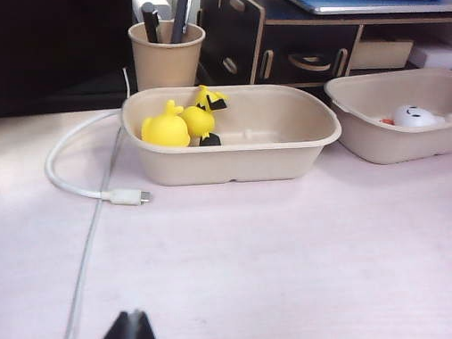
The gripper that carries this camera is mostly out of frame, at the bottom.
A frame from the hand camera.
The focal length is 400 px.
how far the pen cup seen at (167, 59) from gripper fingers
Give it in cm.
30.7
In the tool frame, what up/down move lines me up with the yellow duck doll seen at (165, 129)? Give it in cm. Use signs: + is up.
-5.6
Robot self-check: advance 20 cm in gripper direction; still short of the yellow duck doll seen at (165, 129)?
yes
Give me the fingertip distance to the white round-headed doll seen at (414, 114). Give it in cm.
37.2
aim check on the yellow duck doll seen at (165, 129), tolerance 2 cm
no
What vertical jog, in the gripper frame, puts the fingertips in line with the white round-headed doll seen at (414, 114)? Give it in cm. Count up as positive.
-6.3
